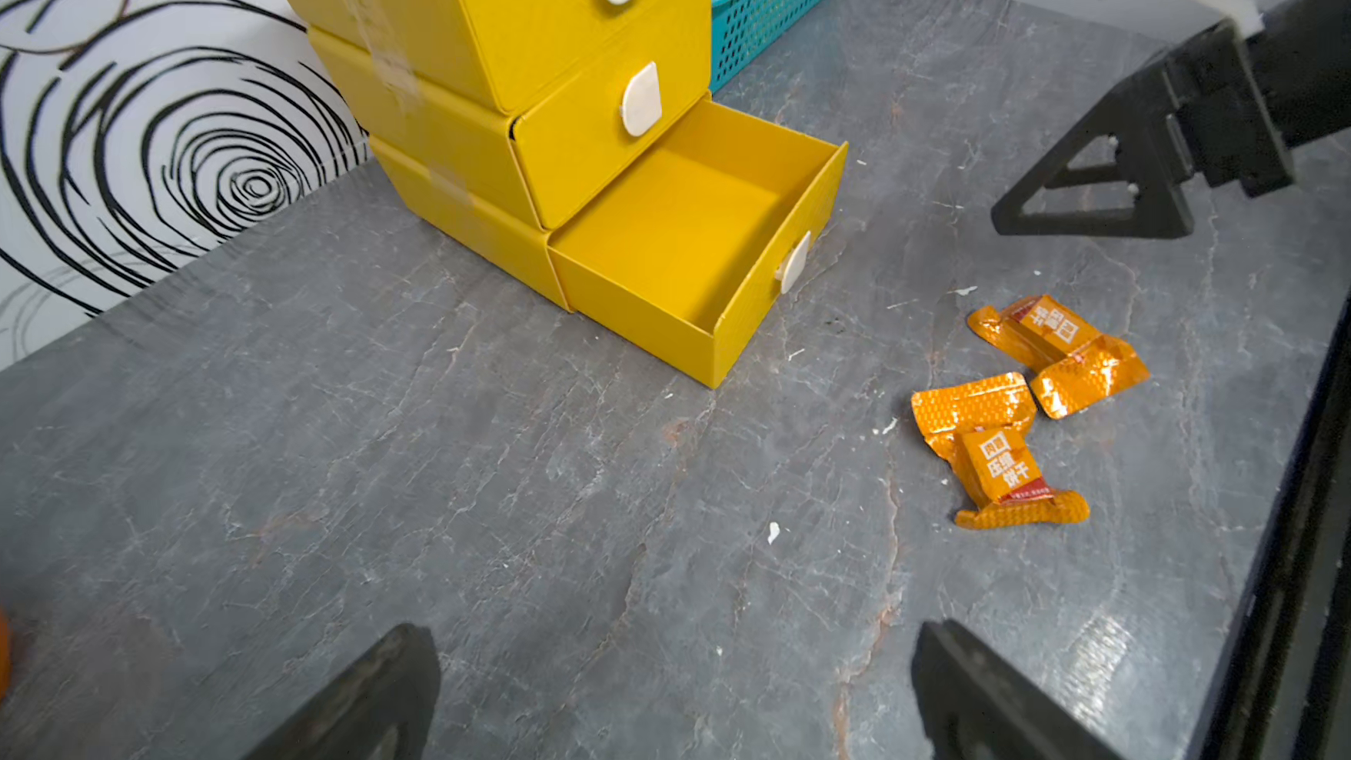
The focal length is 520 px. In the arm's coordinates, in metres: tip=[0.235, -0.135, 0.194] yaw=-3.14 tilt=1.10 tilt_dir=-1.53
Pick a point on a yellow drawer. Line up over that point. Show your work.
Yellow drawer: at (536, 161)
Spot straight below the gripper: (701, 712)
Error right in the image ≈ -0.081 m
Error up in the image ≈ 0.235 m
Image right, in the arm's axes = (cos(yaw), sin(yaw)) = (cos(-3.14), sin(-3.14)) = (-1.000, -0.002)
Image up, in the arm's axes = (-sin(yaw), cos(yaw)) = (0.002, -1.000)
Move = error right × image right + error up × image up = -0.081 × (-1.000, -0.002) + 0.235 × (0.002, -1.000) = (0.081, -0.235) m
New position = tip + move = (0.235, -0.135) + (0.081, -0.235) = (0.316, -0.370) m
Length of the move = √(0.081² + (-0.235)²) = 0.249 m
Lined up already (within 0.02 m)? 0.249 ≥ 0.02, so no
